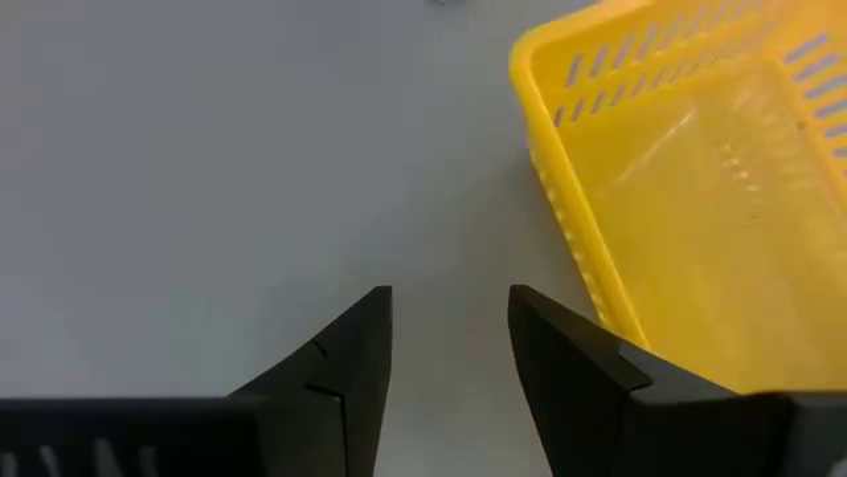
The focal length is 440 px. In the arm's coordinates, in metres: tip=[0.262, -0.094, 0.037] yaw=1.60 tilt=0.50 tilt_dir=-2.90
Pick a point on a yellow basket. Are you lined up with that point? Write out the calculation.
Yellow basket: pixel (700, 199)
Where the gripper would land: (465, 309)
Offset right in the picture ≈ 0.086 m
Offset up in the picture ≈ 0.040 m
Picture right, in the arm's axes = (cos(yaw), sin(yaw)) = (cos(1.60), sin(1.60)) = (-0.029, 1.000)
Picture up, in the arm's axes = (-sin(yaw), cos(yaw)) = (-1.000, -0.029)
Move = offset right * picture right + offset up * picture up = 0.086 * (-0.029, 1.000) + 0.040 * (-1.000, -0.029) = (-0.042, 0.085) m
Target = tip + move = (0.262, -0.094) + (-0.042, 0.085) = (0.220, -0.009) m
Distance to move = sqrt((-0.042)^2 + 0.085^2) = 0.095 m
Lined up (within 0.02 m)? 0.095 >= 0.02, so no
